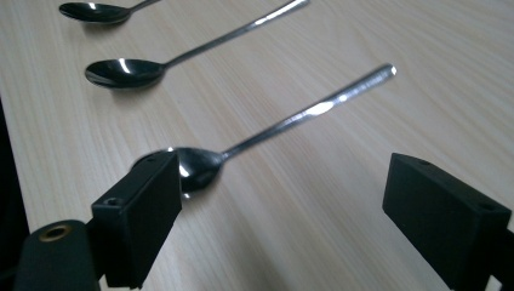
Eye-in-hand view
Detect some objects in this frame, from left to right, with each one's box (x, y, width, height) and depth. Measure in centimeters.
- silver metal spoon: [85, 0, 224, 89]; 18.4 cm
- silver metal spoon: [133, 64, 263, 135]; 15.4 cm

